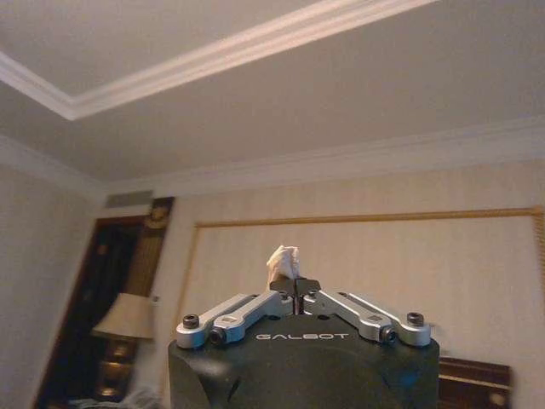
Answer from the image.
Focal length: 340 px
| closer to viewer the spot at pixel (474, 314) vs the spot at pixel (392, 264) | the spot at pixel (474, 314) |
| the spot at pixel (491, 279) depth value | 1.75m |
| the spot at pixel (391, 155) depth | 2.30m |
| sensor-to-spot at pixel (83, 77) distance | 2.28m |
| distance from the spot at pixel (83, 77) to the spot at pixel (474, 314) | 2.81m |
